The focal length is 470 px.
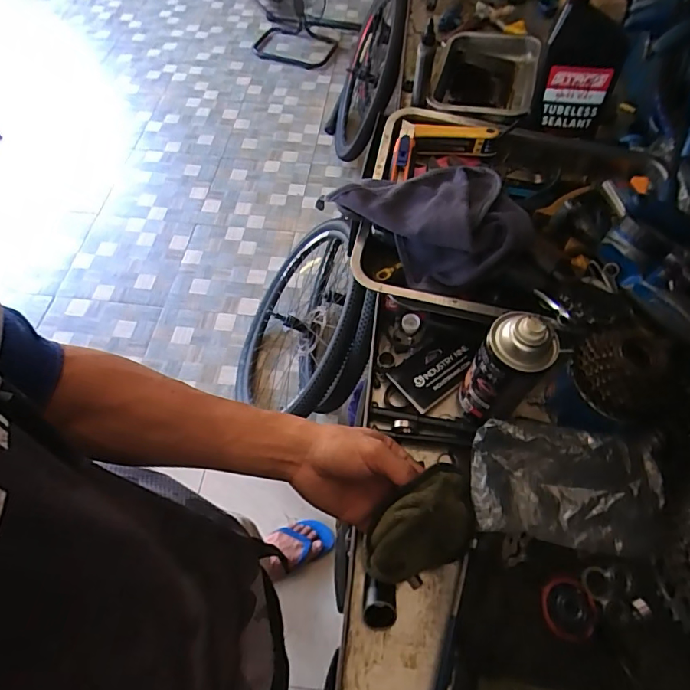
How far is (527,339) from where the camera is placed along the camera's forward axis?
0.402 metres

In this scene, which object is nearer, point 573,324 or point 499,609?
point 499,609

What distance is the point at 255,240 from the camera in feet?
6.002

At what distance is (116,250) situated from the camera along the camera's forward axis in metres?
1.812

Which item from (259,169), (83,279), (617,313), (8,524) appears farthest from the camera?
(259,169)

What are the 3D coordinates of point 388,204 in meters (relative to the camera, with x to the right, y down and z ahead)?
(0.051, -0.164, 0.532)

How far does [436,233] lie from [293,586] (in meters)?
1.111

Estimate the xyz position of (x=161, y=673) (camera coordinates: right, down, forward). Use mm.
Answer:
(-112, 200, 299)

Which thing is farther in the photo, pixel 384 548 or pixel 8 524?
pixel 384 548

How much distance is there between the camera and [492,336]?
436 mm

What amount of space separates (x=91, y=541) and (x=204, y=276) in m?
1.559

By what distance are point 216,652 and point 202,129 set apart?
223.8 cm

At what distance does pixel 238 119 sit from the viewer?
7.082 feet

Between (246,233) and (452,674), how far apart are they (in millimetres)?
1683

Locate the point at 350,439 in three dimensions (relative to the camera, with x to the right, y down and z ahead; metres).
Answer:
(0.005, 0.083, 0.417)

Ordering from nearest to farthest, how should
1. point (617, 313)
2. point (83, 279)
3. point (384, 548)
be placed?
point (384, 548), point (617, 313), point (83, 279)

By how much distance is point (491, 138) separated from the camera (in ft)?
1.964

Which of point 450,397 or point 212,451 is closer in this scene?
point 212,451

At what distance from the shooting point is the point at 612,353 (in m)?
0.448

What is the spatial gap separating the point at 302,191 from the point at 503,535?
1741mm

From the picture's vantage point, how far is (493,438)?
51.9cm

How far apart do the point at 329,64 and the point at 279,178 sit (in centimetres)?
78.9

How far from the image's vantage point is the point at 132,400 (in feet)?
1.300
